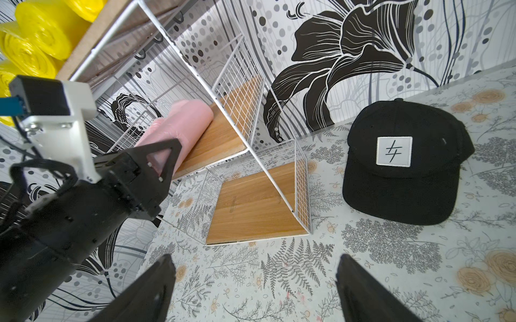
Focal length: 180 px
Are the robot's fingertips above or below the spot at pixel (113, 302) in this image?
above
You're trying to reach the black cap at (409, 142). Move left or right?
right
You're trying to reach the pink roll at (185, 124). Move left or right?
left
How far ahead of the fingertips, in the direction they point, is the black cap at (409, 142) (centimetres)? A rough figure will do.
about 23 cm
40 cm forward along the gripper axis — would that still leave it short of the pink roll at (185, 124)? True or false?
false
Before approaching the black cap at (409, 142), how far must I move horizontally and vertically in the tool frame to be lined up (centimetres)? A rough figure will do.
26 cm to the right, 2 cm down
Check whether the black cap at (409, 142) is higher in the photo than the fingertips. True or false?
true
